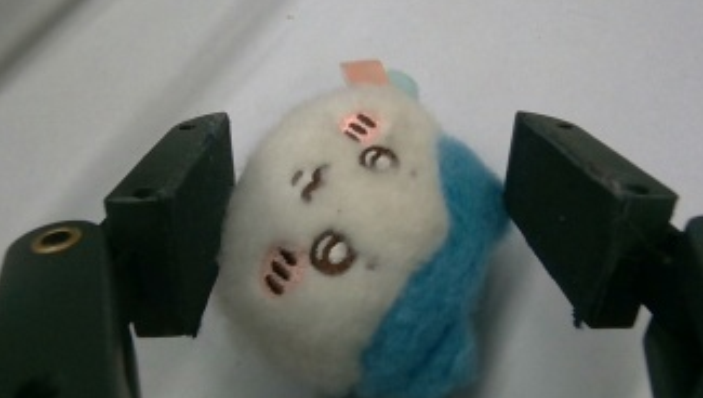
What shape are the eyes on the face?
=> The eyes are round.
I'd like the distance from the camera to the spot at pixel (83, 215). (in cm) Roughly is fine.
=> 13 cm.
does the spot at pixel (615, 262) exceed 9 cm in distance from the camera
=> No.
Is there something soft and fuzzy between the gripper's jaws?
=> Yes, there is a fuzzy plush toy between them.
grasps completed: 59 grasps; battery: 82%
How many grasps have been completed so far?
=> 59 grasps
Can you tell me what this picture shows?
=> A white and blue plush toy with an embroidered face sits between two dark gripper jaws over a pale surface.
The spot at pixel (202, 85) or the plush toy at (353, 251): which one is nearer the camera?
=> The plush toy at (353, 251).
